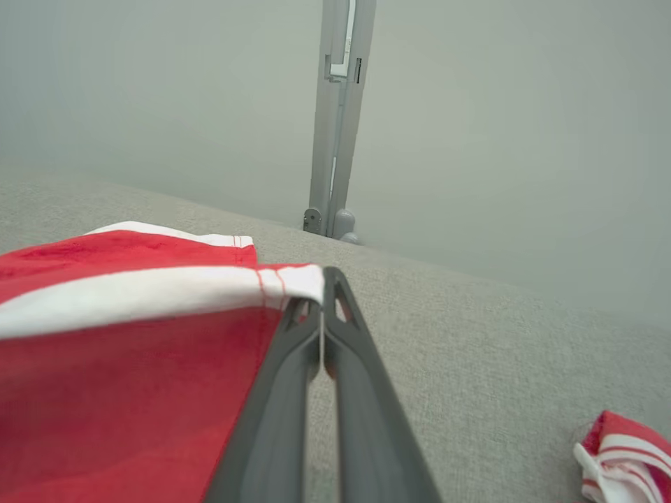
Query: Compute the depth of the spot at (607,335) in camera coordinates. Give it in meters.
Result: 0.262 meters, roughly.
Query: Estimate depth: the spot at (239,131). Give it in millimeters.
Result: I'd say 582 millimeters.
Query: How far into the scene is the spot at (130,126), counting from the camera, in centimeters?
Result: It's roughly 63.3 centimeters from the lens.
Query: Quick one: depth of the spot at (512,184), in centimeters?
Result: Roughly 51.1 centimeters.
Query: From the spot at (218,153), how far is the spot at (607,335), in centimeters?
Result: They're about 59.3 centimeters apart.
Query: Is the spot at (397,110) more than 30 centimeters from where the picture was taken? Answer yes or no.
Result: yes
